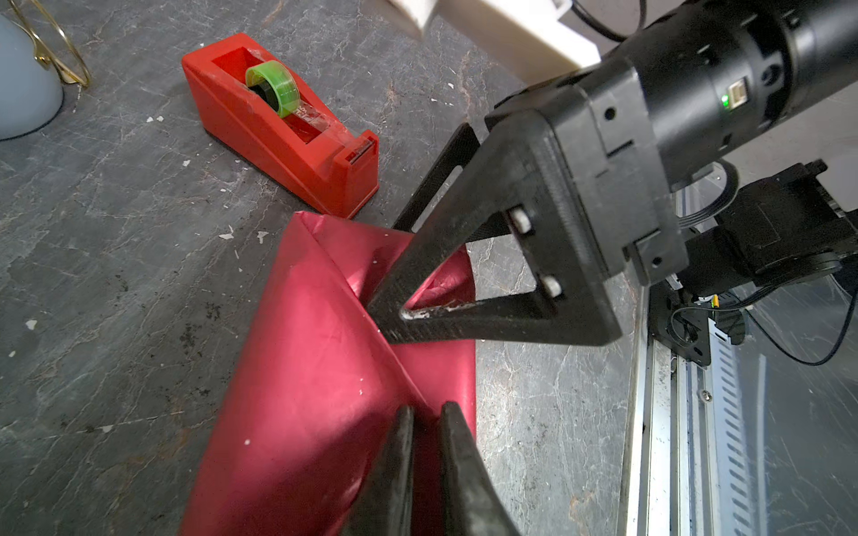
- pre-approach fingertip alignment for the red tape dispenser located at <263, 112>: left: 4.7 in, up: 3.0 in
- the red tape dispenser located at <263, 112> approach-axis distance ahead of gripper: 7.1 in
